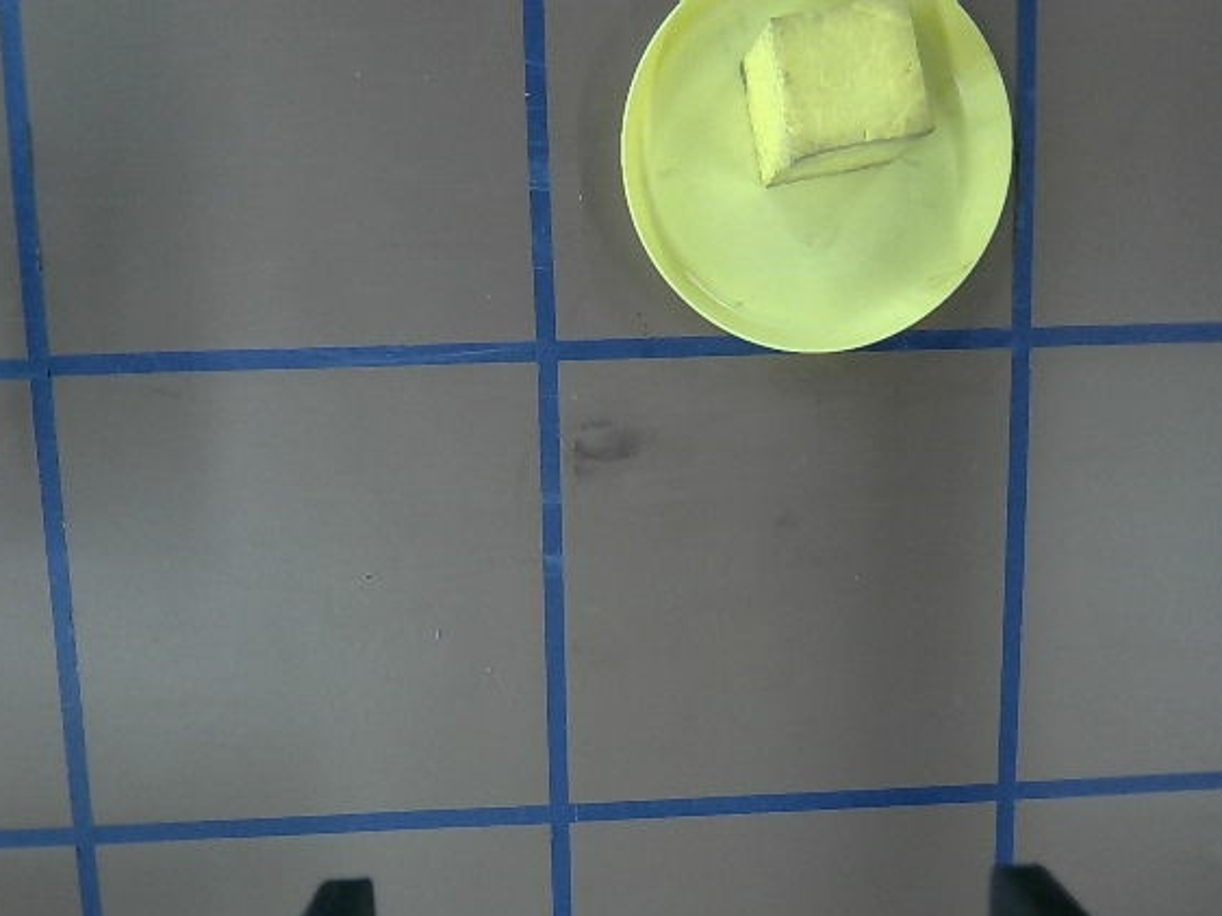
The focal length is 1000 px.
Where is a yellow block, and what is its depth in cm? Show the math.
Position in the image: (838, 94)
Edges: (747, 104), (922, 70)
Size in pixels = sqrt((922 - 747)^2 + (104 - 70)^2) = 178 px
True size: about 7.9 cm
Depth = focal length * true size / size in pixels = 1000 * 7.9 / 178 = 44.4 cm
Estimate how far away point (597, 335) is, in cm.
49.6
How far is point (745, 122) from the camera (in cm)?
48.1
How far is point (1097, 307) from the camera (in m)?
0.507
